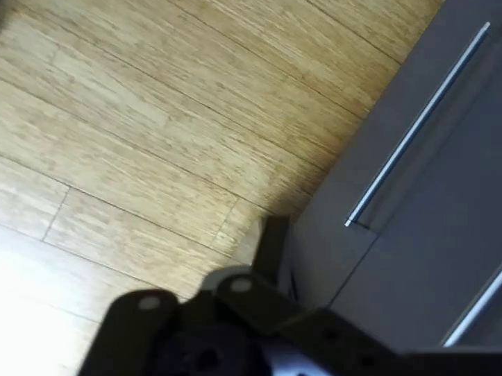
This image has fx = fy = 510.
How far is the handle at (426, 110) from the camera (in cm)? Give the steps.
Real size ~ 33.9 cm
Edges: (345, 226), (489, 22)
Apparent size = sqrt((489 - 345)**2 + (226 - 22)**2) = 250 px
Distance = focal length * real size / apparent size = 510 * 33.9 / 250 = 69.2 cm
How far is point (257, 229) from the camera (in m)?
1.081
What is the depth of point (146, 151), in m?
1.003
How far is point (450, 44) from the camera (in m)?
0.790
